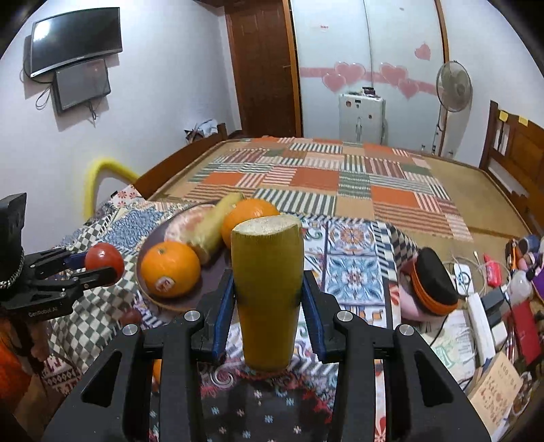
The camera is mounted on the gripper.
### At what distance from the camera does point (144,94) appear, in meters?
1.22 m

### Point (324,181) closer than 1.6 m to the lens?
Yes

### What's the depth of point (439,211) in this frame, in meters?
0.55 m

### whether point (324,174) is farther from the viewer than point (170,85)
No

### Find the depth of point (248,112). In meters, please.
2.56 m

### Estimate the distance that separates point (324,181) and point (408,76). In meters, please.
1.65 m

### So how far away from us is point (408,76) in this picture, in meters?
1.20 m

